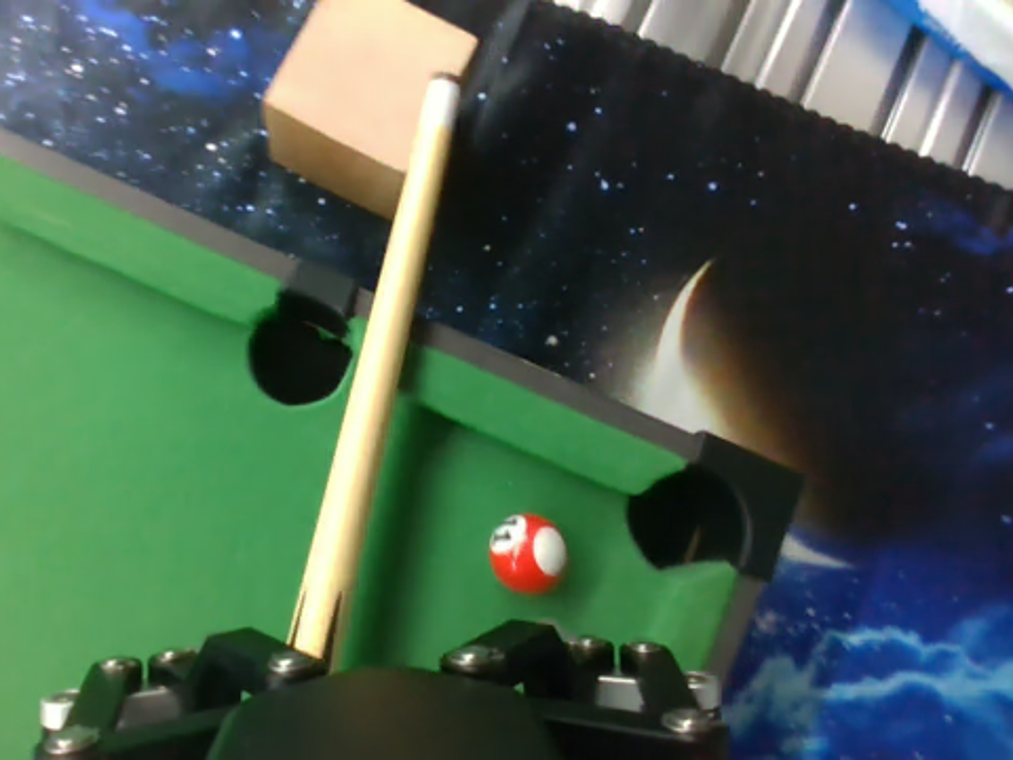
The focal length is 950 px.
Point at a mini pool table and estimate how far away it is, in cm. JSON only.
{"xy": [34, 486], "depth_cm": 31.7}
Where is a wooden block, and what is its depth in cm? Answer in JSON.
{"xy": [366, 79], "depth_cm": 34.2}
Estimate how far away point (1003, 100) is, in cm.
42.5
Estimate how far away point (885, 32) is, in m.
0.43
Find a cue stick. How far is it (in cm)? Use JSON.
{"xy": [376, 362], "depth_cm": 30.3}
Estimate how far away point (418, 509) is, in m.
0.32
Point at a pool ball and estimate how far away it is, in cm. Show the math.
Location: (530, 554)
Opposite edges: (528, 514), (528, 594)
Size in pixels = 594 − 514 = 80 px
Actual size ≈ 2.5 cm
Distance = focal length × actual size / size in pixels = 950 × 2.5 / 80 = 29.7 cm
